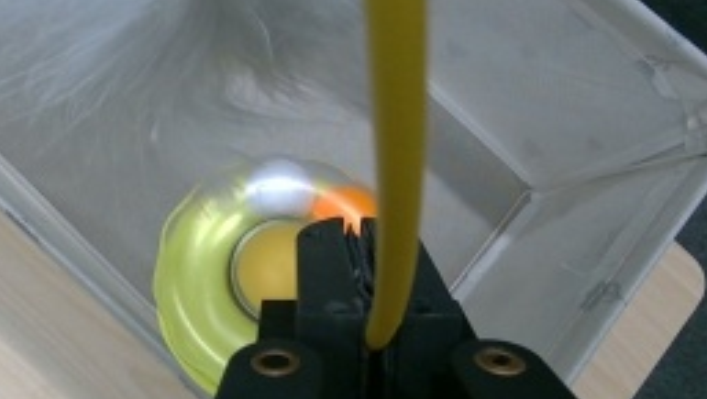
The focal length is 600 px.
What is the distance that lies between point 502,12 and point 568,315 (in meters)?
0.191

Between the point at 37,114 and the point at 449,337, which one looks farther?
the point at 37,114

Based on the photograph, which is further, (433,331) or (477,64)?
(477,64)

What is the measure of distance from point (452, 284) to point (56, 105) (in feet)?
1.061

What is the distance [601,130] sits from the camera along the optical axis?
0.394 meters

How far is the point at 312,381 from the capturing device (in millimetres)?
71

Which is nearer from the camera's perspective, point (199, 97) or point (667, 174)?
point (667, 174)

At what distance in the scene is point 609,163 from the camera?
15.76 inches

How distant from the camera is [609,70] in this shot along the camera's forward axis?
0.356 meters

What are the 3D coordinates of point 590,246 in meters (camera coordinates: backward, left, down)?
(-0.344, -0.130, 0.027)

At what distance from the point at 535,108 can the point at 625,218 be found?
0.118 m

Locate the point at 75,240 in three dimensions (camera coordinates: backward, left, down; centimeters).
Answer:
(-40.7, 19.7, 2.9)

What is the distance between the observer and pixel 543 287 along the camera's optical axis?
35.4 centimetres

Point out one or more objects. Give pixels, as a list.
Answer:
- yellow wand (397, 108)

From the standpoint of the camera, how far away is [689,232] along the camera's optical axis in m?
1.262

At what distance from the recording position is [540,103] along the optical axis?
1.377 feet

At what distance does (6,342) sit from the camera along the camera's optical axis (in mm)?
389

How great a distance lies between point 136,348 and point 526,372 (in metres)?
0.385
